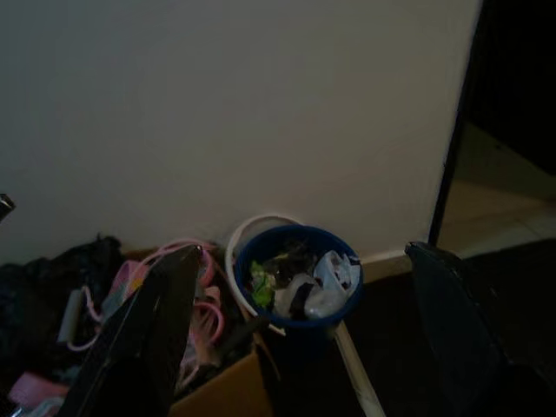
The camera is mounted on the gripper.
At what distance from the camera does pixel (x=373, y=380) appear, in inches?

32.6 in

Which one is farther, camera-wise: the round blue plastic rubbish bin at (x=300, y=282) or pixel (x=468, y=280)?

The round blue plastic rubbish bin at (x=300, y=282)

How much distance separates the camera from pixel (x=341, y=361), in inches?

33.8 in

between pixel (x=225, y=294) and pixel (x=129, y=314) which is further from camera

Pixel (x=225, y=294)

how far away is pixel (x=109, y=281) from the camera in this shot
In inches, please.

28.7 in

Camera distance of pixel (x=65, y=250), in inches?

29.8 in

